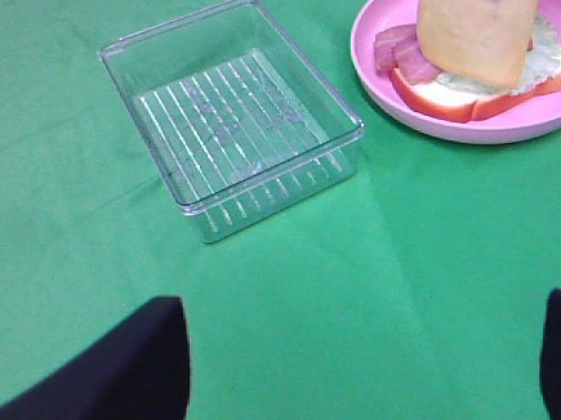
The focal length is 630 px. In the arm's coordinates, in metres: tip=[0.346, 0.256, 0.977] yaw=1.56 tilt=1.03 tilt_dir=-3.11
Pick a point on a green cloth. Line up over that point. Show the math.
Green cloth: pixel (378, 251)
Where the gripper would land: below the picture
Offset right in the picture ≈ 0.002 m
Offset up in the picture ≈ 0.169 m
Picture right, in the arm's axes = (cos(yaw), sin(yaw)) = (cos(1.56), sin(1.56)) = (0.011, 1.000)
Picture up, in the arm's axes = (-sin(yaw), cos(yaw)) = (-1.000, 0.011)
Move = offset right · picture right + offset up · picture up = 0.002 · (0.011, 1.000) + 0.169 · (-1.000, 0.011) = (-0.169, 0.004) m
New position = tip + move = (0.346, 0.256) + (-0.169, 0.004) = (0.177, 0.260) m
Length of the move = √((-0.169)² + 0.004²) = 0.169 m
Lined up before the move (within 0.02 m)? 0.169 ≥ 0.02, so no
